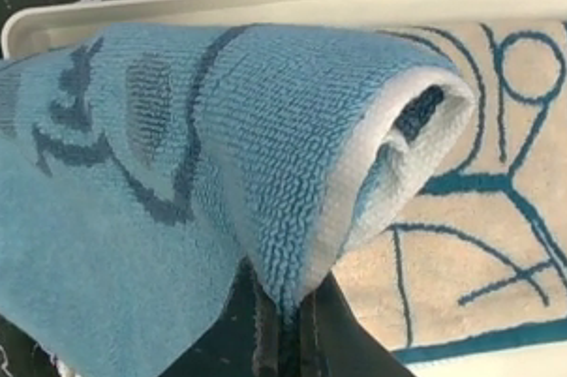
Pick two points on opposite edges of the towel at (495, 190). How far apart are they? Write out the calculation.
Real span ≈ 19.0 cm
Opposite edges: (472, 23), (517, 346)
Span in pixels = √((517 - 472)² + (346 - 23)²) = 326 px
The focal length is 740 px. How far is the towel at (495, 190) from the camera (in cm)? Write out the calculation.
Distance = focal length · real span / span in pixels = 740 · 19.0 / 326 = 43.1 cm
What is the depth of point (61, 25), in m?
0.362
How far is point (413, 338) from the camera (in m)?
0.406
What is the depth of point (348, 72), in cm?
12.6
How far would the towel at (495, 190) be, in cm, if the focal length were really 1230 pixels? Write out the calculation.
Distance = focal length · real span / span in pixels = 1230 · 19.0 / 326 = 71.7 cm
